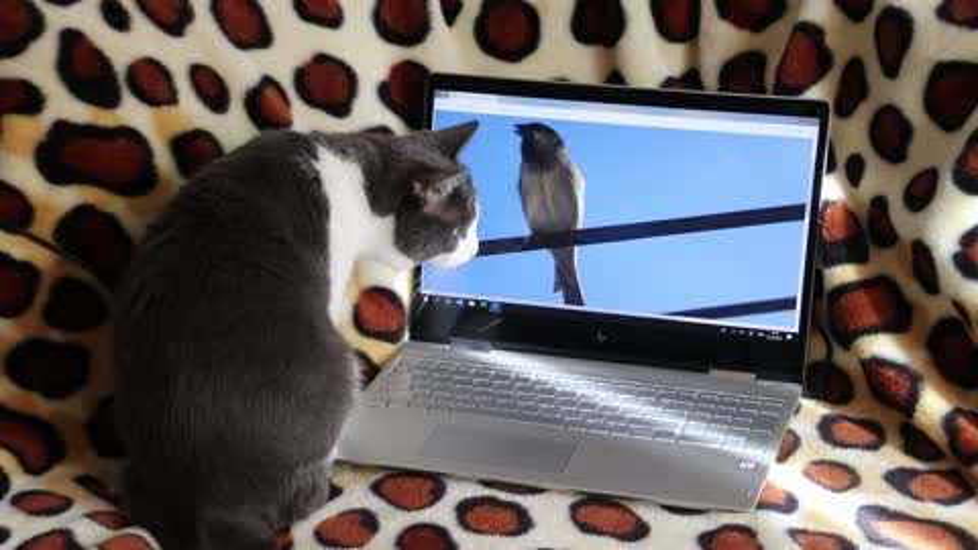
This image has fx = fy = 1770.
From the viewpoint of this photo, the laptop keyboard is 4.9 ft away.
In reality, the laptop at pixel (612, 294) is 1.4 ft wide.
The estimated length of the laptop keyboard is 1.1 ft.
